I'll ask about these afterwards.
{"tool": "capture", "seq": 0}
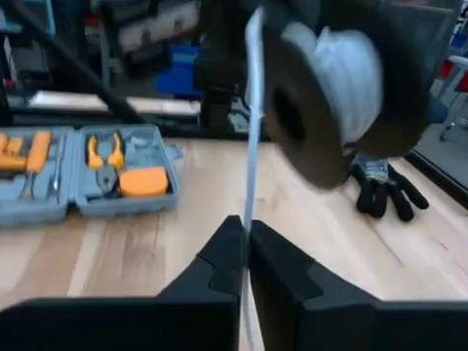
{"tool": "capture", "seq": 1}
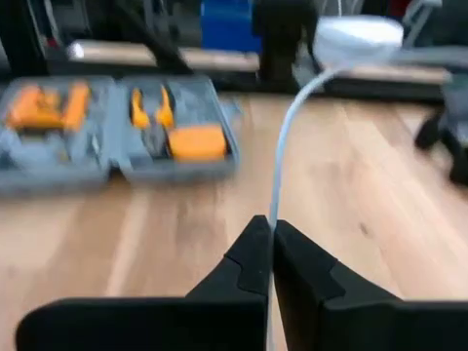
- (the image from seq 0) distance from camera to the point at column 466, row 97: 282 cm
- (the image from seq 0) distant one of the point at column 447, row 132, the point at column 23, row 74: the point at column 447, row 132
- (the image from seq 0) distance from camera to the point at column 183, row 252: 33 cm
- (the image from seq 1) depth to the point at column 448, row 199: 33 cm
